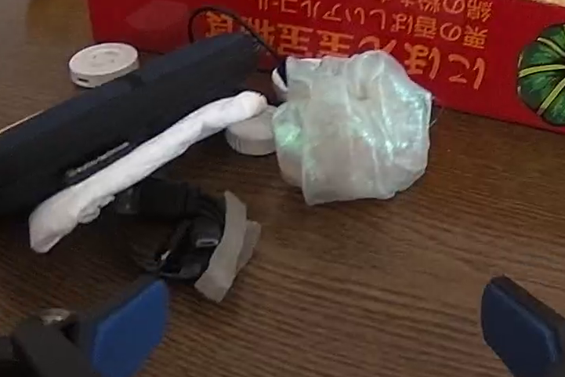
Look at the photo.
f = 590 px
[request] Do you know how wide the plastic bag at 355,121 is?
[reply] Around 2.3 inches, I'd say.
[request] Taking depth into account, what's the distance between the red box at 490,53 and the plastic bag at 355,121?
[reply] I get 4.2 inches.
